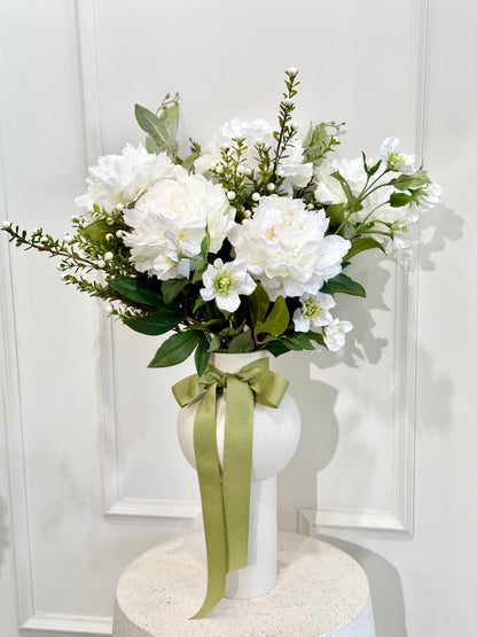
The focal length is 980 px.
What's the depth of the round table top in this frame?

1.24 m

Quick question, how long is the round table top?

0.32 m

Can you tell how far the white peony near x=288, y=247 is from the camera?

1.14 m

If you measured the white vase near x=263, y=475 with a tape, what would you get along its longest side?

0.31 m

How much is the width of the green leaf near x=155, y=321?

0.03 m

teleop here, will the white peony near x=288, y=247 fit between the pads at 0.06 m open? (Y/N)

N

